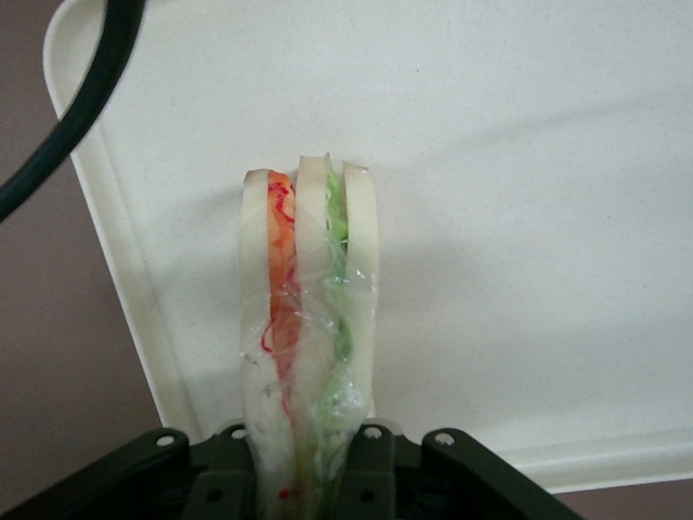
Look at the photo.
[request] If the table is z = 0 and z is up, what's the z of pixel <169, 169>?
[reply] 0.0 centimeters
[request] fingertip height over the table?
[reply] 4.9 centimeters
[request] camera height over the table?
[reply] 19.5 centimeters
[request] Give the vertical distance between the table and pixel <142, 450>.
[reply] 11.1 centimeters
